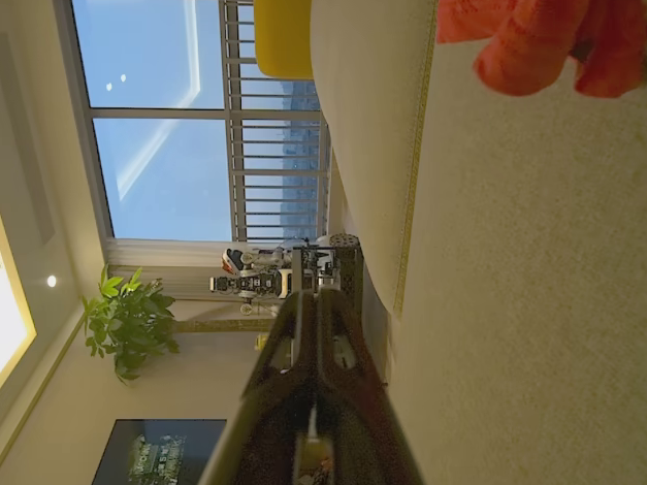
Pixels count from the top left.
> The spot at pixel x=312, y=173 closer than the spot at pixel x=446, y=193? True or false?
False.
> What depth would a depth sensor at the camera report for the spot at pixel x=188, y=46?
In this image, the depth of the spot at pixel x=188, y=46 is roughly 3.52 metres.
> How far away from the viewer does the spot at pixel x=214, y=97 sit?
Relative to the camera, the spot at pixel x=214, y=97 sits at a depth of 3.74 metres.
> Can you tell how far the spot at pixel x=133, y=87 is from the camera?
Seen from the camera, the spot at pixel x=133, y=87 lies at a depth of 3.60 metres.
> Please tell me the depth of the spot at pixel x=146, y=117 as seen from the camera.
The spot at pixel x=146, y=117 lies at roughly 3.71 metres from the camera.
